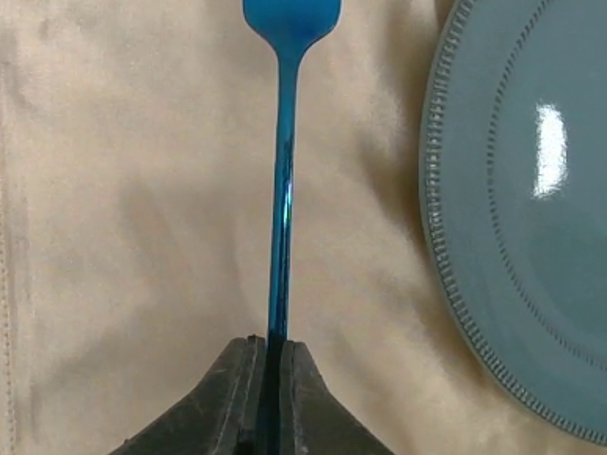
**Question:** How far away from the viewer does the peach cloth @ (137, 182) sit?
(A) 19 cm
(B) 13 cm
**Answer:** A

**Question:** Please tell me the depth of the blue fork @ (283, 135) as seen from the camera.
(A) 25 cm
(B) 15 cm
**Answer:** B

**Question:** If I'm looking through this camera, how far away is point (504, 22)?
(A) 21 cm
(B) 13 cm
**Answer:** A

**Question:** Give me the depth of point (123, 320).
(A) 19 cm
(B) 29 cm
**Answer:** A

**Question:** Need depth of point (505, 416) from the camera.
(A) 23 cm
(B) 46 cm
**Answer:** A

